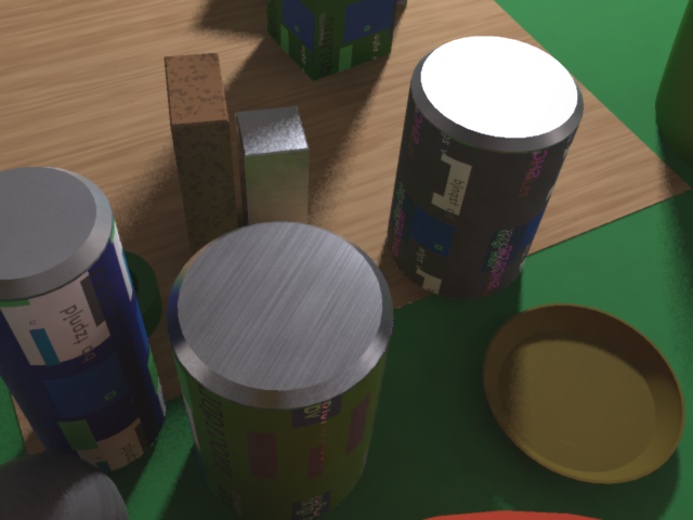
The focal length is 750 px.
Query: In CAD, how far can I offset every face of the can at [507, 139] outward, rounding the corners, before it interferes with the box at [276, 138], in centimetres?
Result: roughly 4 cm
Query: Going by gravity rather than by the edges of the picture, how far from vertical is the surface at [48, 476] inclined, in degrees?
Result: roughly 61°
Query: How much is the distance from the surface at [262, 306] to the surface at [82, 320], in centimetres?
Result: roughly 6 cm
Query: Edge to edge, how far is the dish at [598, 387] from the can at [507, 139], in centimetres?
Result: roughly 2 cm
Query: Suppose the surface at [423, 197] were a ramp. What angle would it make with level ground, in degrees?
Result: roughly 90°
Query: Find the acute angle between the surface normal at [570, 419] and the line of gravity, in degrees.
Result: roughly 0°
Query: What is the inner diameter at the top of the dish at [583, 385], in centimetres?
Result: roughly 9 cm
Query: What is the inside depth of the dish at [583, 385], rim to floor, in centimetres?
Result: roughly 1 cm
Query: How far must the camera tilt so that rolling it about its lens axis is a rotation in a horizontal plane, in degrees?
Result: roughly 38°
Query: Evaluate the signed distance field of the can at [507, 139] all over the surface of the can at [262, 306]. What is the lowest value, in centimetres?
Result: roughly 7 cm
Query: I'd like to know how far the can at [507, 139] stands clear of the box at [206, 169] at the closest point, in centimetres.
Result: roughly 8 cm
